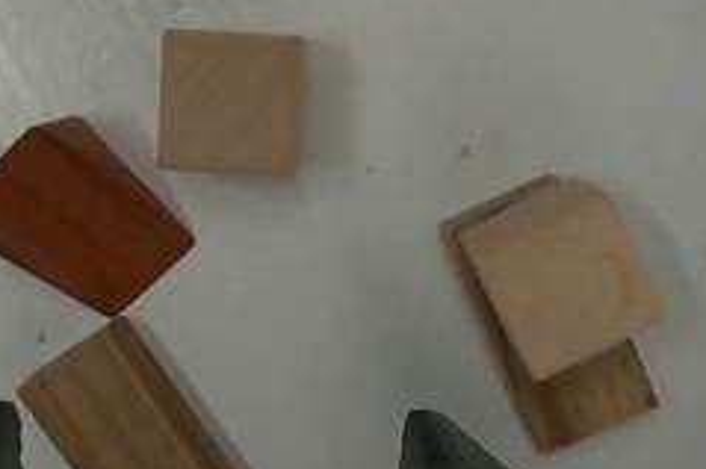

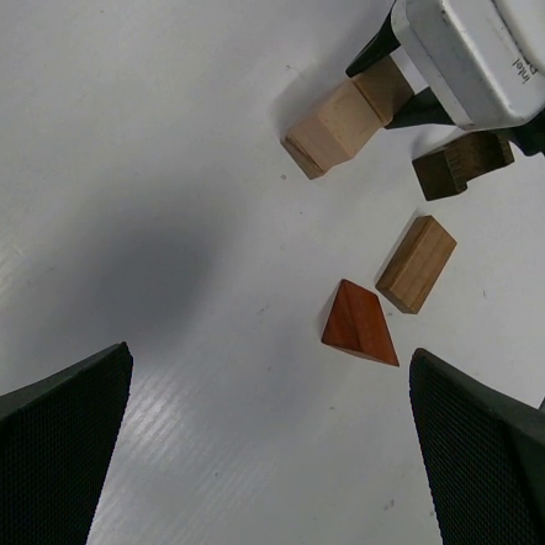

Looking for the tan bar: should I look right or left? right
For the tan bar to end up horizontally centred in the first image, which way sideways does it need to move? right
